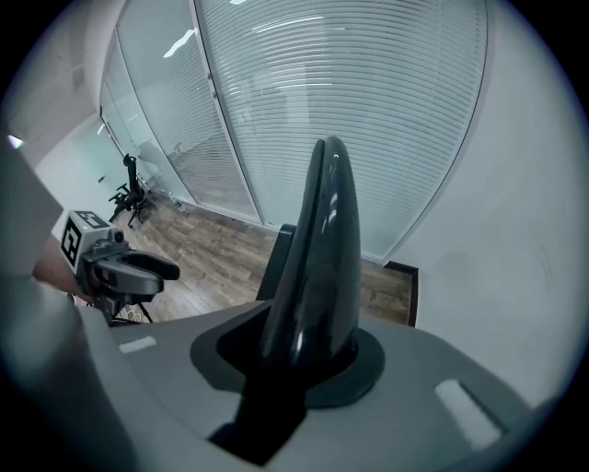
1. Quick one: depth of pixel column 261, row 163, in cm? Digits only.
77.8
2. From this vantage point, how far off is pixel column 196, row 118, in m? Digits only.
0.668
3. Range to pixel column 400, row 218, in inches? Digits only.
25.6
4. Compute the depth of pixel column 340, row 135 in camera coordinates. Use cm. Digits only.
49.5
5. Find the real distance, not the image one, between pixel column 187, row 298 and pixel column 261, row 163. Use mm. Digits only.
1257
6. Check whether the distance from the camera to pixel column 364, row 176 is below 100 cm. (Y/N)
Y
